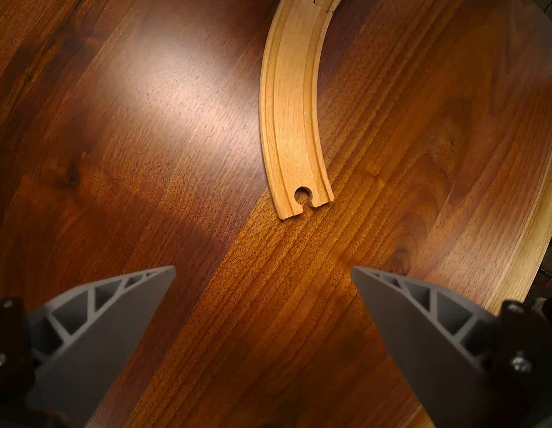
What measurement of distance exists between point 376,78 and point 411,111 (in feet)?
0.124

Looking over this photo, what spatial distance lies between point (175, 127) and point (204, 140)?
2.3 centimetres

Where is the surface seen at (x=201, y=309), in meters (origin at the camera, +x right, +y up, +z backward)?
(-0.053, -0.069, -0.189)

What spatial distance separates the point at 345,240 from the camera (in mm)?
198

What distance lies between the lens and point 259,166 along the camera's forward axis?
190mm

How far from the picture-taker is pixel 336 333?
0.199 meters

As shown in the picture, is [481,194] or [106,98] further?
[481,194]

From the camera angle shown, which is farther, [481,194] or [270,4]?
[481,194]

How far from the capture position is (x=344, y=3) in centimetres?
19.3

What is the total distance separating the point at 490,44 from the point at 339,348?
0.302 metres

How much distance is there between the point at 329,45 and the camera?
19.2 cm

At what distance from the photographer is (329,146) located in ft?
0.638

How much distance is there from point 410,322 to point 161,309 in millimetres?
167

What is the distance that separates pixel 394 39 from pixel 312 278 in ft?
0.656

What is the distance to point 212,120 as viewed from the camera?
186mm

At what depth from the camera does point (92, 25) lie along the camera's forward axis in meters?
0.173

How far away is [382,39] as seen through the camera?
0.645 ft

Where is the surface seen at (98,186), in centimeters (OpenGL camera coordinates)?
(-12.9, 1.9, -17.9)

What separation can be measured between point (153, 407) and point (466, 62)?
15.18 inches

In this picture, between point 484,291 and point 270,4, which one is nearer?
point 270,4

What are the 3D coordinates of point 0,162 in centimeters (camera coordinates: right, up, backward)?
(-22.2, 3.9, -16.9)
